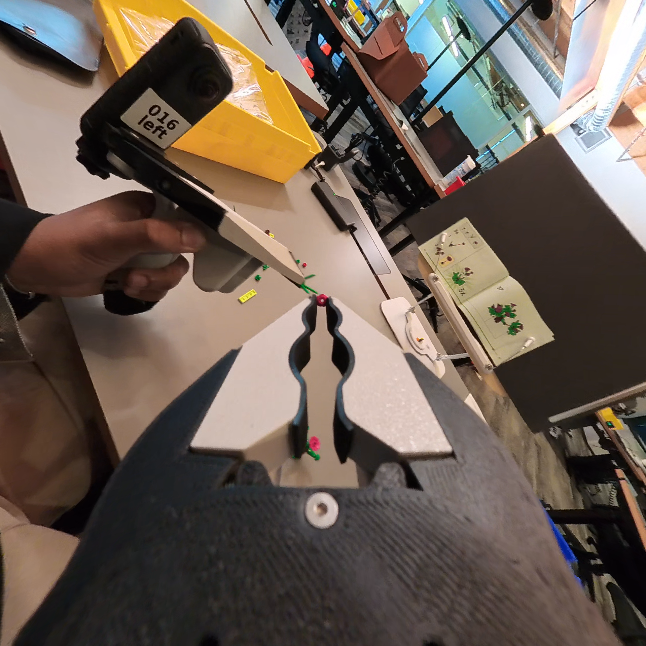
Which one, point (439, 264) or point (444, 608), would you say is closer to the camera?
point (444, 608)

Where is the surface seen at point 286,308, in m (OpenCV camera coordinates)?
(-0.056, -0.023, 0.415)

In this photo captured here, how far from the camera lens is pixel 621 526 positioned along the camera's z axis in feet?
5.677

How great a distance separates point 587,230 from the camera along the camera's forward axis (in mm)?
467

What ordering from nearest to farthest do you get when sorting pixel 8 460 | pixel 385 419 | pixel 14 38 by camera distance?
pixel 385 419, pixel 8 460, pixel 14 38

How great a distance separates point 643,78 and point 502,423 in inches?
208.34

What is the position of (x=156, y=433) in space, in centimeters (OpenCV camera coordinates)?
(-4.1, 2.7, 6.7)

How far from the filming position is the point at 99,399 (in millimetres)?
219

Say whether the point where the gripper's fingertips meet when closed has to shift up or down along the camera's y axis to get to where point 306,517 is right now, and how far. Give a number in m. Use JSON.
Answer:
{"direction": "down", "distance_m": 0.050}

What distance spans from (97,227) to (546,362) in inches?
25.02

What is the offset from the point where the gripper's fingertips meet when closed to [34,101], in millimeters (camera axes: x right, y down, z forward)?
(-310, -223, 138)

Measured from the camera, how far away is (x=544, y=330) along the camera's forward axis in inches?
18.99

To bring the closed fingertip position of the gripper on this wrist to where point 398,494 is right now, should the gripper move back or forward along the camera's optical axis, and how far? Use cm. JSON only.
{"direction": "back", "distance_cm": 10.0}

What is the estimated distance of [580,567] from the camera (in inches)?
81.71

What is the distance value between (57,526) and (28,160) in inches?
13.84

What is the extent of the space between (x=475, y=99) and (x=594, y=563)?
20.953 ft

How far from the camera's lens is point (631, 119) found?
14.648 ft

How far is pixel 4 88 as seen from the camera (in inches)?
10.85

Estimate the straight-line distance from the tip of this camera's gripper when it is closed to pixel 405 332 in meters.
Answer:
0.535

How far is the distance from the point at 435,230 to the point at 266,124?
355mm

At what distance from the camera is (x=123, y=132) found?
0.567 feet

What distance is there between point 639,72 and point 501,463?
21.700 ft

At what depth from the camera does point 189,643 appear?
0.036m

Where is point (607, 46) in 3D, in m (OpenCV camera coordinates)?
(3.505, -3.409, 3.343)

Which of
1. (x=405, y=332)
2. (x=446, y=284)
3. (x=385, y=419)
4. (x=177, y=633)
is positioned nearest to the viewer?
(x=177, y=633)

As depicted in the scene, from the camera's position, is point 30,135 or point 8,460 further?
point 30,135

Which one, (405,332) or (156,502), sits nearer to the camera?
(156,502)
